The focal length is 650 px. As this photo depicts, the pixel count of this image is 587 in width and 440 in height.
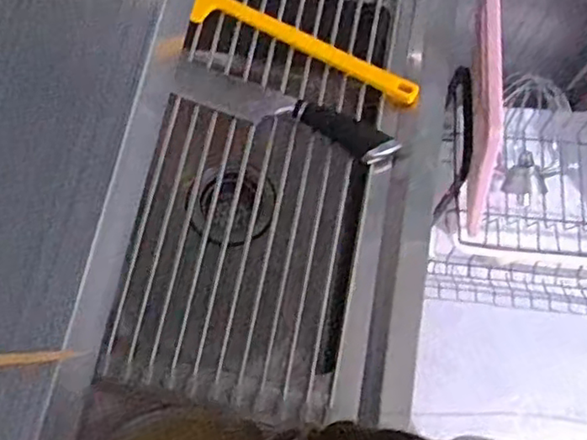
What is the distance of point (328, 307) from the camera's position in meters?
0.596

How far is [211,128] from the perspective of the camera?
634 mm

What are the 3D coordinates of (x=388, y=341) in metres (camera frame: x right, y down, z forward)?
(0.083, 0.107, 0.589)

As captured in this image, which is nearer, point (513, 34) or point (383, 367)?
point (383, 367)

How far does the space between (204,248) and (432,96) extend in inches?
10.85

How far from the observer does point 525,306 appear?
1.264 metres

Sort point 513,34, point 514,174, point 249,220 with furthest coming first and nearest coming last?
point 513,34
point 514,174
point 249,220

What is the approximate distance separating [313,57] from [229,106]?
10.2 cm

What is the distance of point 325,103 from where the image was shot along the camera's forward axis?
2.130 feet

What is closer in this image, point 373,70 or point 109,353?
point 109,353

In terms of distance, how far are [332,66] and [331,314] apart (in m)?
0.249

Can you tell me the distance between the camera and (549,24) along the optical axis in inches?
38.96

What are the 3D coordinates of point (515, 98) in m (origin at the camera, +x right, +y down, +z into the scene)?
(0.315, -0.173, 0.945)

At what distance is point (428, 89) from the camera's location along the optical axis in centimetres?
66.4

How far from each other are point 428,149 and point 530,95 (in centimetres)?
35.7

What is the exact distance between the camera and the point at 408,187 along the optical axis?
63.4cm

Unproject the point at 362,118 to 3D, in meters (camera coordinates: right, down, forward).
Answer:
(0.067, -0.100, 0.643)

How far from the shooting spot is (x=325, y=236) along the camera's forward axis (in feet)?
2.007

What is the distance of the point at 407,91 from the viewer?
0.643 m

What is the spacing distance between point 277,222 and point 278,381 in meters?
0.145

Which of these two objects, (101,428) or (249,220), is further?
(249,220)

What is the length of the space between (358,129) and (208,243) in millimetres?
183

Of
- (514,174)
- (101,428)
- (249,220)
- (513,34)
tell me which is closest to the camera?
(101,428)
